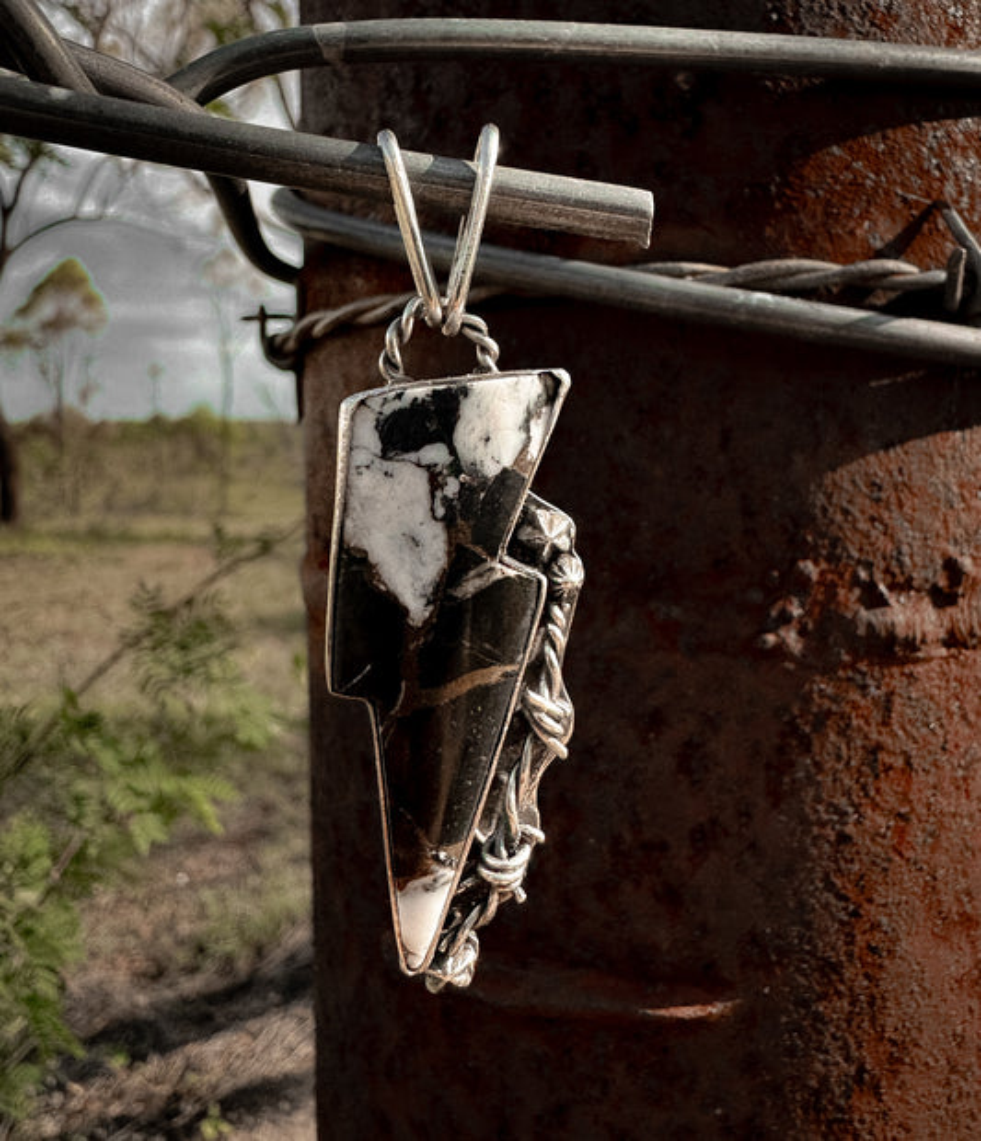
Prompt: How wide do my fingers need to spread to hold the pendant @ (x=453, y=630)?
Response: around 2.1 cm

Prompt: What gripper opening do I need for the silver wire wrap @ (x=521, y=757)?
Response: around 0.5 cm

Prompt: Need to know how long the pendant @ (x=453, y=630) is before moving on.
Response: around 7.0 cm

